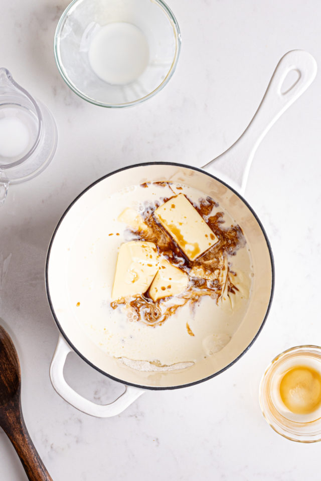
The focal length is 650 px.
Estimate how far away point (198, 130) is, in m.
0.616
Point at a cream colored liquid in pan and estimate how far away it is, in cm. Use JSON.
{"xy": [135, 332], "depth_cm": 60.6}
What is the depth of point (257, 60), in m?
0.621
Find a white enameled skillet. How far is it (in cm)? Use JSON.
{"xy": [226, 195], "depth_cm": 58.0}
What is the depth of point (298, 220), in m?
0.617
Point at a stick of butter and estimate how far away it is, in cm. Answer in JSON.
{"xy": [186, 226], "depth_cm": 60.1}
